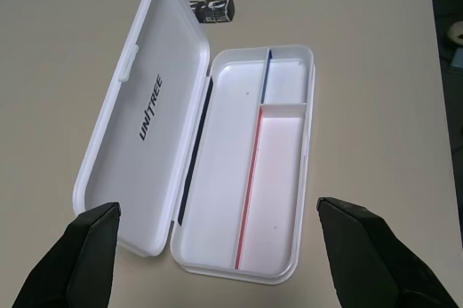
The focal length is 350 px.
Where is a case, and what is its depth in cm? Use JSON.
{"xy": [198, 146], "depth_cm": 28.3}
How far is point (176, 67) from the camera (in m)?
0.272
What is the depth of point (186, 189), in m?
0.268
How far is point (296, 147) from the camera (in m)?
0.266
